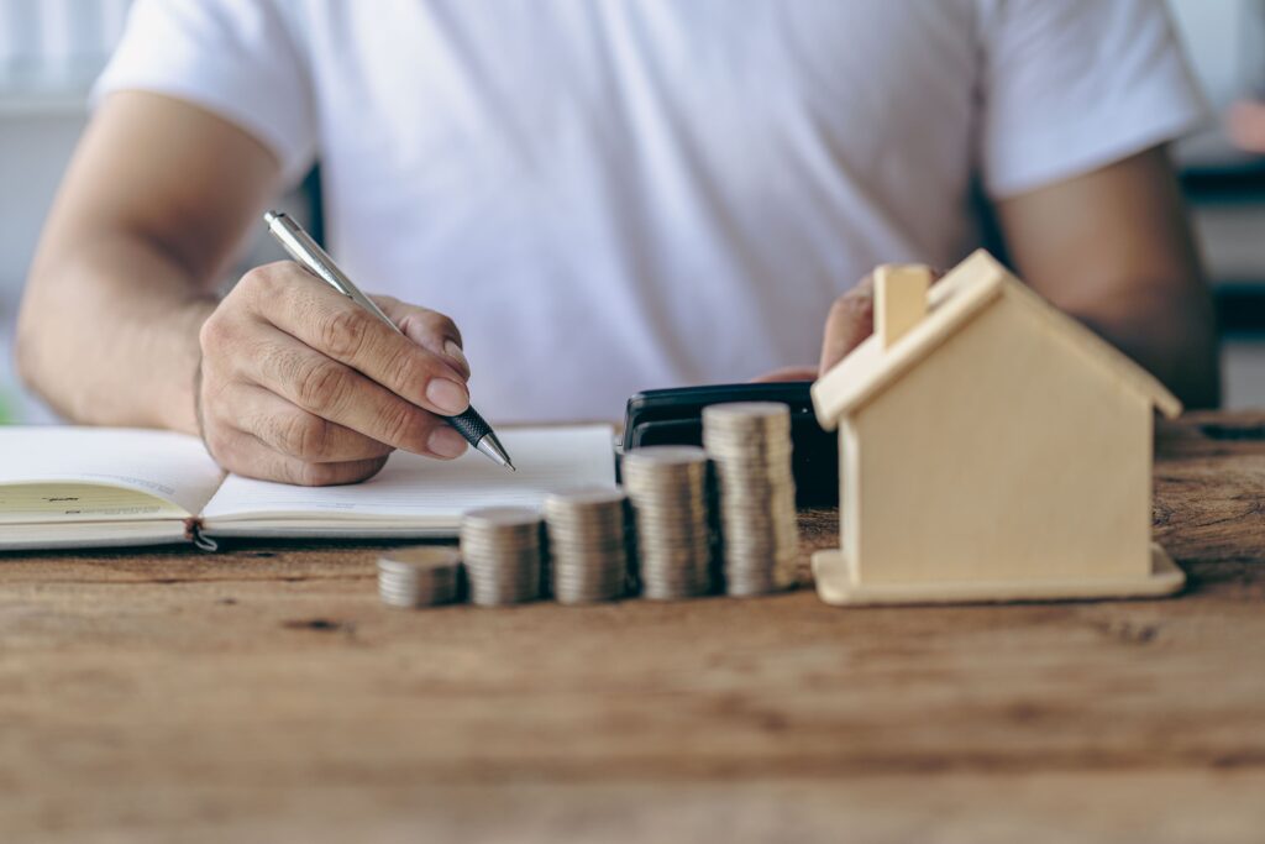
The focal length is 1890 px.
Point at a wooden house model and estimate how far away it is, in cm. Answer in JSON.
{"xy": [990, 451], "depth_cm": 51.0}
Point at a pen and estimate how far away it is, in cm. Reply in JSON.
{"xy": [352, 293], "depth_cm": 66.2}
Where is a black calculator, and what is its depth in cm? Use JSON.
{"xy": [687, 429], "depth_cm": 60.2}
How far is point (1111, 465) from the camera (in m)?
0.511
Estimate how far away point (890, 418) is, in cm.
50.8
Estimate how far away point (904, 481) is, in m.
0.511
